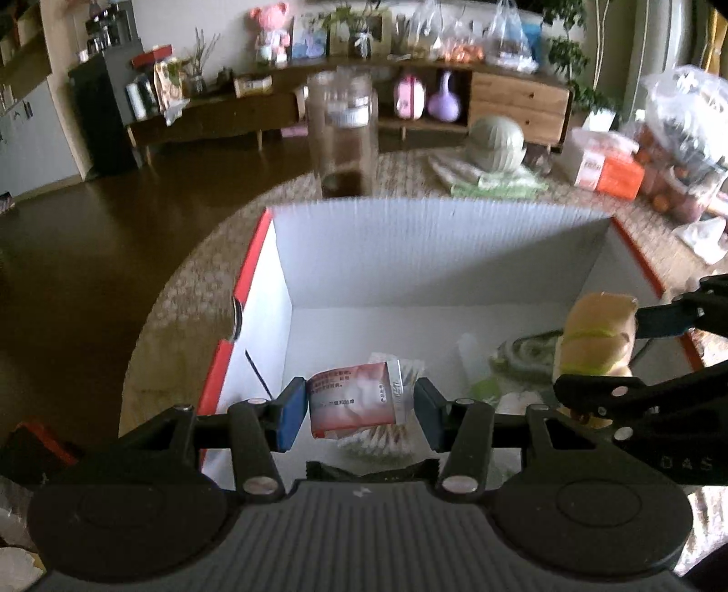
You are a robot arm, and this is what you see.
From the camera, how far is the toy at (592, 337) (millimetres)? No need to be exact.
143
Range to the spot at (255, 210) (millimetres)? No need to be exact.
422
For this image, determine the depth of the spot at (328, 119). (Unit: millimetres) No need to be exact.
254
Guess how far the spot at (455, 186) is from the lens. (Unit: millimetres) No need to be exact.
425
